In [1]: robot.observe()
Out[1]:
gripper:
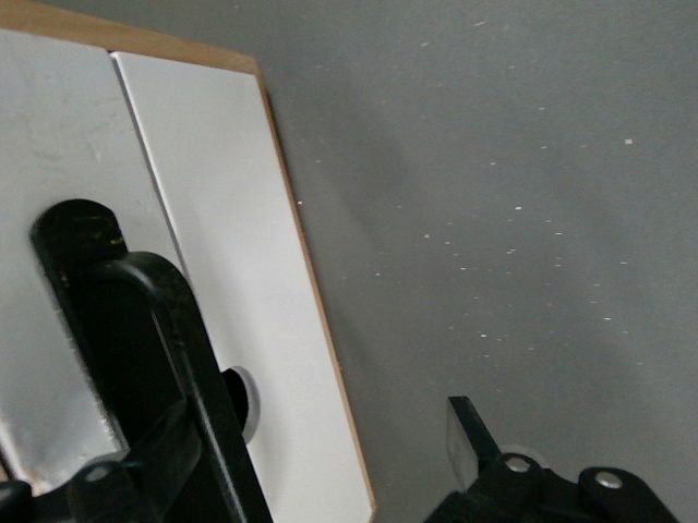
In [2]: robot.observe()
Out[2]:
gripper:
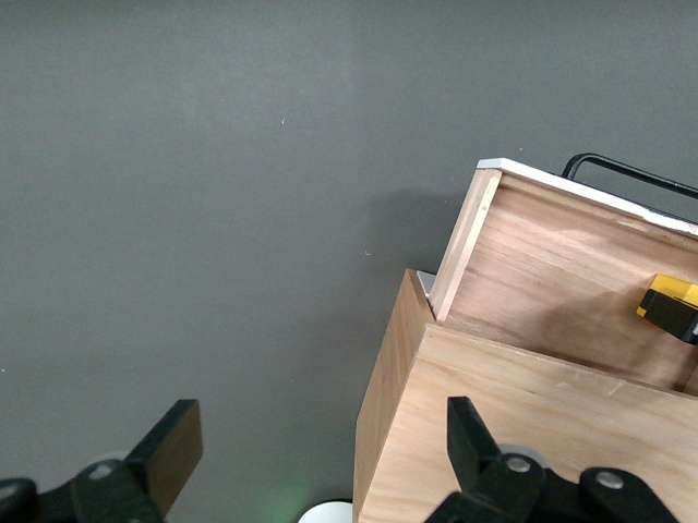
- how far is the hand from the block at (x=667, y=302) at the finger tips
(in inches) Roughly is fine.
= 16
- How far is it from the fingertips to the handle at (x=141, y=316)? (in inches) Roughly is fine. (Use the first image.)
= 3
